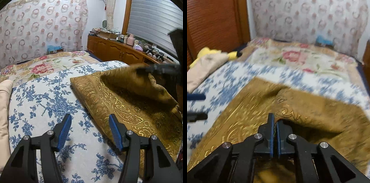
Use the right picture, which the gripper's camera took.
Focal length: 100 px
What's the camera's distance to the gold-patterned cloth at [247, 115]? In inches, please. About 7.6 in.
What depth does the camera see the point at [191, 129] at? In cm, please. About 16.6 cm.
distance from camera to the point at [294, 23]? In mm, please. About 1585 mm.
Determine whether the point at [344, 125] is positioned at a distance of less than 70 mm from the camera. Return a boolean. False
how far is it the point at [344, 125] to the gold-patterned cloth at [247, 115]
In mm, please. About 198 mm.
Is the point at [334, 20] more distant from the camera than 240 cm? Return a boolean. False
